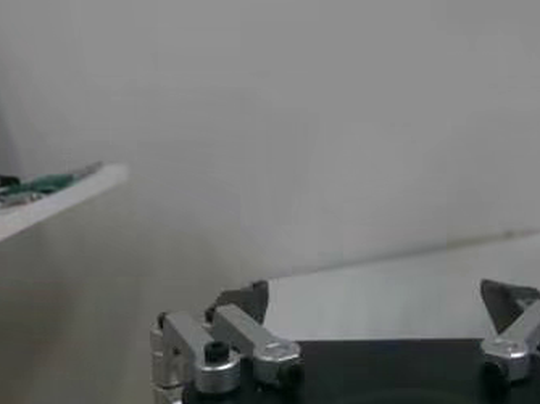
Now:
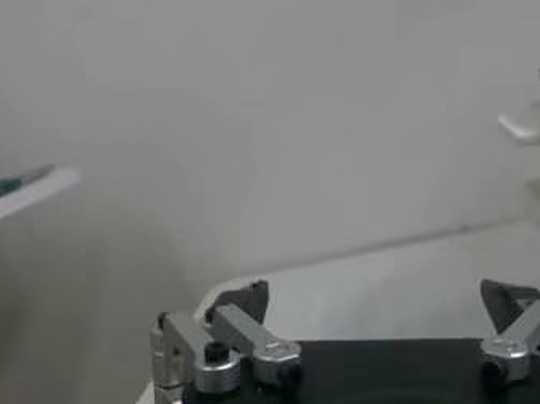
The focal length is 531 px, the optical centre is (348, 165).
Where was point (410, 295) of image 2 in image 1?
[455, 301]
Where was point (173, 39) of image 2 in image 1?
[219, 39]
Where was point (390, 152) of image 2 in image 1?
[435, 154]
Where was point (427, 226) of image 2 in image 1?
[471, 230]
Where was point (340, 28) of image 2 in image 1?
[387, 28]
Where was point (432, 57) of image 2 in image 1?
[480, 58]
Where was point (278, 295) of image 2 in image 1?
[319, 297]
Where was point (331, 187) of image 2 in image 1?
[373, 189]
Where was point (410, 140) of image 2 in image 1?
[455, 143]
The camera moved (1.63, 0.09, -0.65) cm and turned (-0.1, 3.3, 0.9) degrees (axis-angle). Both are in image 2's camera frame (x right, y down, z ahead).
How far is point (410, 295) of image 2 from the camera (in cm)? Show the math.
Same point in image 1: (455, 301)
Lens distortion: small
Corrected for the turn = (455, 301) rotated by (0.1, -3.3, -0.9) degrees = (426, 297)
Disparity in x = 426 - 410 = 16 px
Pixels from centre = 426 - 348 = 78 px
Depth = (focal length × move right - pixels from centre × move ahead) / disparity = (531 × 1.63 - 78 × (-0.65)) / 16 = (865.53 - (-50.7)) / 16 = 916.23 / 16 = 57.3 cm
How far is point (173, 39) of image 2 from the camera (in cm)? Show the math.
Same point in image 1: (219, 39)
Lens distortion: small
Corrected for the turn = (219, 39) rotated by (0.1, -3.3, -0.9) degrees = (184, 38)
Disparity in x = 184 - 173 = 11 px
Pixels from centre = 184 - 348 = -164 px
Depth = (focal length × move right - pixels from centre × move ahead) / disparity = (531 × 1.63 - (-164) × (-0.65)) / 11 = (865.53 - 106.6) / 11 = 758.93 / 11 = 69.0 cm
